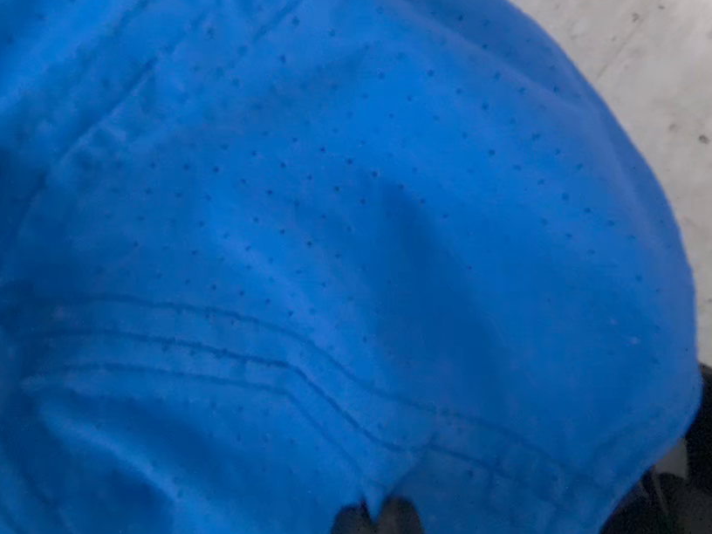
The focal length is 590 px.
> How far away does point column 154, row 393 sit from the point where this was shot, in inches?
Approximately 3.9 inches
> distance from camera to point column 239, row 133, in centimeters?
Approximately 8.9 centimeters
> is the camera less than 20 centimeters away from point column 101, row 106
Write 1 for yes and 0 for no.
1
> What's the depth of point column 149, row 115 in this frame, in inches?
Approximately 3.4 inches
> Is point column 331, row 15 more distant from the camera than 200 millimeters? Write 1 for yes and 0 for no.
0
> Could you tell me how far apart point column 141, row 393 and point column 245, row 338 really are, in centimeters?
Approximately 1.8 centimeters
